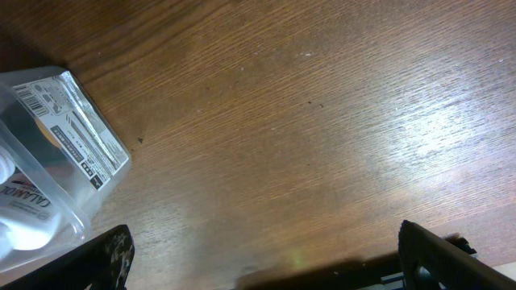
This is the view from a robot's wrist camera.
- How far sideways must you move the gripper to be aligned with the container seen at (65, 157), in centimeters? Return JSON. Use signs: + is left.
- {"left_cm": 13.9}
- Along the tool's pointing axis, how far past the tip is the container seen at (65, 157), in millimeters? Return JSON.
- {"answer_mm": 96}
